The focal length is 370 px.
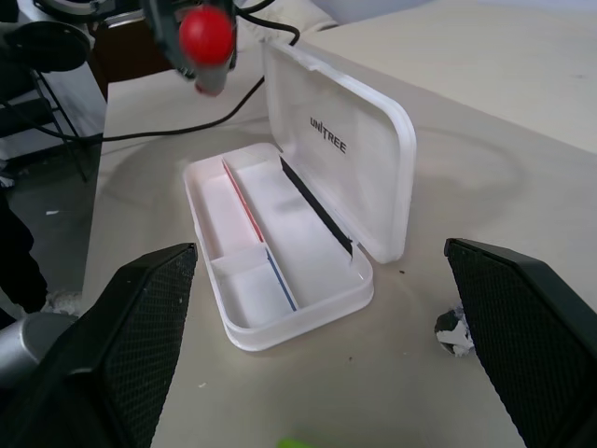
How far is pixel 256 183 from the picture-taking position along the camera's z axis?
31.7 centimetres

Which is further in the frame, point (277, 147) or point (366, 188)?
point (277, 147)

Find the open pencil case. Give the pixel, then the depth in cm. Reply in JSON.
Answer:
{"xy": [280, 308], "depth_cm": 21.0}

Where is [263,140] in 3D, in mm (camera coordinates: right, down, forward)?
(-31, -87, 384)

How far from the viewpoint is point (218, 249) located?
0.26m

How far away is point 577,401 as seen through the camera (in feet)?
0.19

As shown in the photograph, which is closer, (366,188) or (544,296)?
(544,296)

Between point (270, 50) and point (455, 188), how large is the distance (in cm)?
16.7

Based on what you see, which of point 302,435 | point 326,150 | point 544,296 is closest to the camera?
point 544,296

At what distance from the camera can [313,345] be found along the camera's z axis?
7.36 inches

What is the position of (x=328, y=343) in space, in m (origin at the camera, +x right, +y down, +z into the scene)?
(0.018, 0.060, 0.186)

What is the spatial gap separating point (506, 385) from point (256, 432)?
0.392 ft

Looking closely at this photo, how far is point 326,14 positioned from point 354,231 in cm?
97.8

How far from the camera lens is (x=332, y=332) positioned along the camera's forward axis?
0.19 meters

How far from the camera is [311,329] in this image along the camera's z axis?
193mm

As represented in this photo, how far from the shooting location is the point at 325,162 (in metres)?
0.24

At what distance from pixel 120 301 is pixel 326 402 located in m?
0.12

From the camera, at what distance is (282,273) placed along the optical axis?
0.716ft
